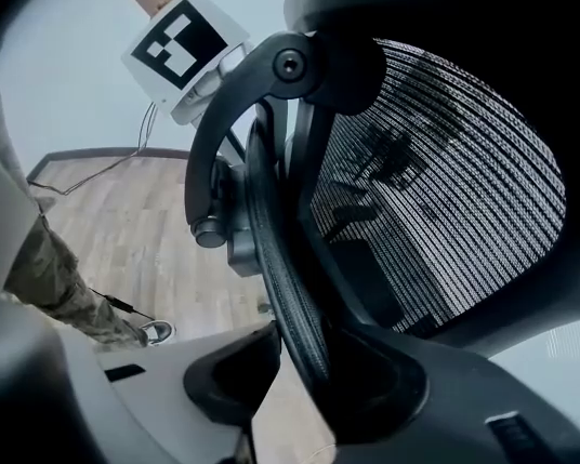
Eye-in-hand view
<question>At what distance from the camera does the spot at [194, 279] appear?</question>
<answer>approx. 33.6 inches</answer>
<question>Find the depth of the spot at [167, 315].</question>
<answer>approx. 27.0 inches</answer>
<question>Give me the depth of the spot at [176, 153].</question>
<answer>approx. 53.4 inches</answer>
